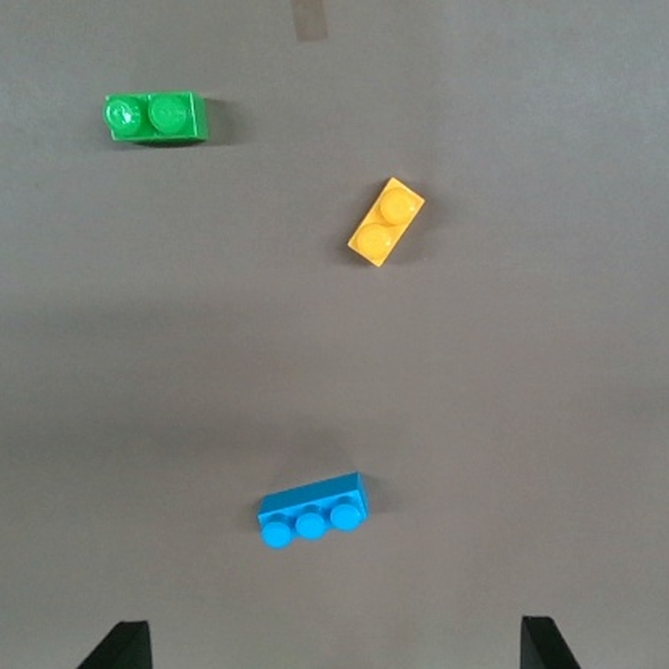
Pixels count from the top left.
As far as I can tell, the green two-stud brick at <160, 116> is 44.2 centimetres from the camera.
The true width of the yellow block at <397, 205> is 3.0 centimetres.
The true length of the yellow block at <397, 205>, not its pixel size, is 6.0 centimetres.
